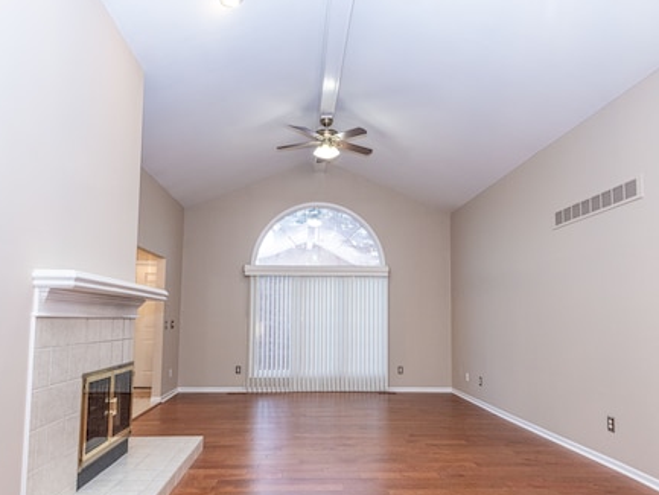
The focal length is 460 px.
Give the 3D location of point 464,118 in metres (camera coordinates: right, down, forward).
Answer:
(1.32, -1.25, 4.63)

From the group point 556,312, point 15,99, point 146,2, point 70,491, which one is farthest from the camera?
point 556,312

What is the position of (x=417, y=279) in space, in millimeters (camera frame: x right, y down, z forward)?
(1391, 524, 7298)

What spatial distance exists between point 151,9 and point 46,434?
103 inches

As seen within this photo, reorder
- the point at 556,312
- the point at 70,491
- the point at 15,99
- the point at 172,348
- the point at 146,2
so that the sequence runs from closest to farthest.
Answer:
the point at 15,99
the point at 70,491
the point at 146,2
the point at 556,312
the point at 172,348

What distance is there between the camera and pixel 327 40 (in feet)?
12.4

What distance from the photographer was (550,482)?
3.12m

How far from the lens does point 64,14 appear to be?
7.92ft

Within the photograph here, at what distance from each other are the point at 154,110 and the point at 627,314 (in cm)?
424

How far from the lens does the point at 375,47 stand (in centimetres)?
391

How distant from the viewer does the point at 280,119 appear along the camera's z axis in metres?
5.28

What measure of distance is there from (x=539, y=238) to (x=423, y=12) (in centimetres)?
249

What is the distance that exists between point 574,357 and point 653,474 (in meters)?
1.10

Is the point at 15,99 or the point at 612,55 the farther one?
the point at 612,55

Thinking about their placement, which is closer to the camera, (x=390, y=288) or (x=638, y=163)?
(x=638, y=163)

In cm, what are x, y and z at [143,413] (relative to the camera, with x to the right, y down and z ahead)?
(-216, 193, 514)

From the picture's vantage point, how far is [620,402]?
3.37m

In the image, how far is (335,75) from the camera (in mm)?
4244

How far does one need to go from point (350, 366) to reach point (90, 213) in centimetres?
504

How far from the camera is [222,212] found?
23.7ft

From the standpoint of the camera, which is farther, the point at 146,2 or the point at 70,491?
the point at 146,2

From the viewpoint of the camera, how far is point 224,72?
3994 mm

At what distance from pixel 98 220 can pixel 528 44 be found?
3176 mm
